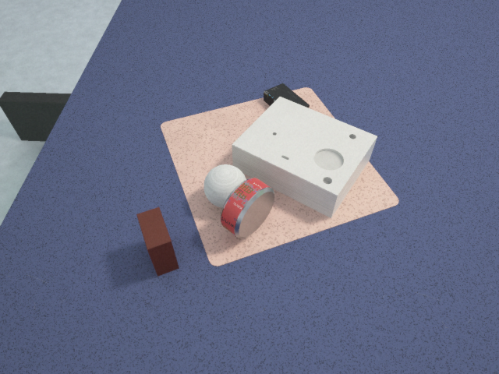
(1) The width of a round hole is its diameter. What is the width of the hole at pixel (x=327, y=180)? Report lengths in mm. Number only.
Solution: 14
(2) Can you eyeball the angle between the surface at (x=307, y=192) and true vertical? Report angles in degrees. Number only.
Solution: 0
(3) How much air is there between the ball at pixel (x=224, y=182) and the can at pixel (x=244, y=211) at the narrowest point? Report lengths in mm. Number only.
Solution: 7
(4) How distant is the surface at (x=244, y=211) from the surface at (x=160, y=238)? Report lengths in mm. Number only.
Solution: 114
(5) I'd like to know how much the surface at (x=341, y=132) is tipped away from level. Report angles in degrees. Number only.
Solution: 0
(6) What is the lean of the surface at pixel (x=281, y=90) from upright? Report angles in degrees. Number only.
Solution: 90
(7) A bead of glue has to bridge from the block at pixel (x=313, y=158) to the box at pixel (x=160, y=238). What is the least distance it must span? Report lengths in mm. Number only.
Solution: 164
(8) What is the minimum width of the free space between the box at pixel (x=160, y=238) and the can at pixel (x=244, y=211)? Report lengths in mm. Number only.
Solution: 73
